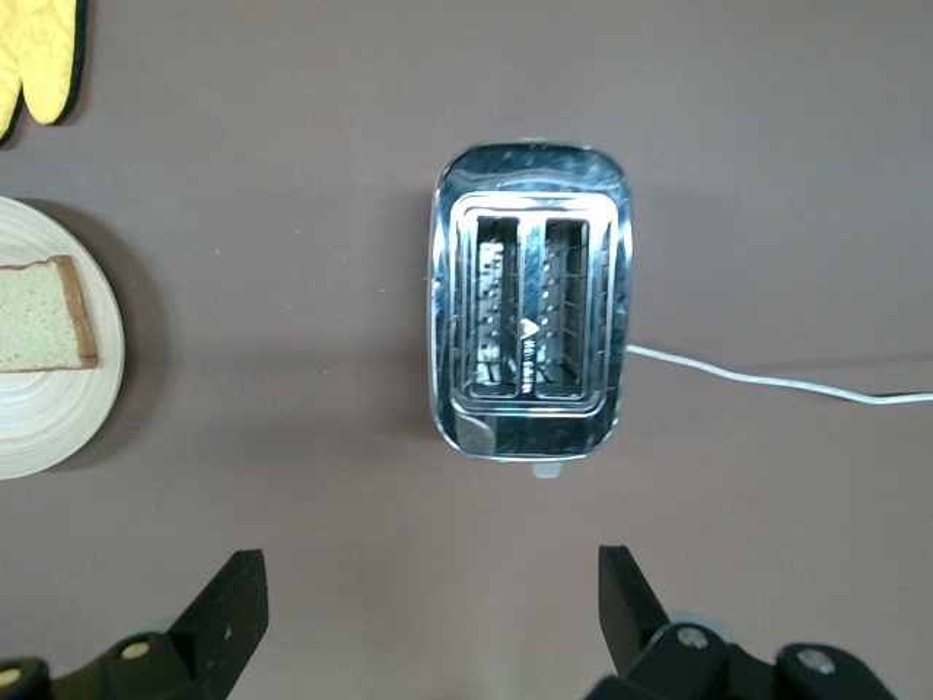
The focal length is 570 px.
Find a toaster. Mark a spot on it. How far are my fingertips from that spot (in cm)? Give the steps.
Where the fingertips would meet: pixel (432, 557), depth ≈ 16.4 cm
Toaster: pixel (528, 340), depth ≈ 46.2 cm
Ahead = object depth − fingertip depth = 46.2 − 16.4 = 29.8 cm
Right of the fingertips ≈ 5.8 cm
Down from the fingertips ≈ -6.9 cm
Straight-line distance = √(ahead² + right² + down²) = √(29.8² + 5.8² + (-6.9)²) = 31.1 cm
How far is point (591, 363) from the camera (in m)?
0.451
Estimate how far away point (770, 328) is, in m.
0.613
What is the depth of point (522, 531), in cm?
64.8
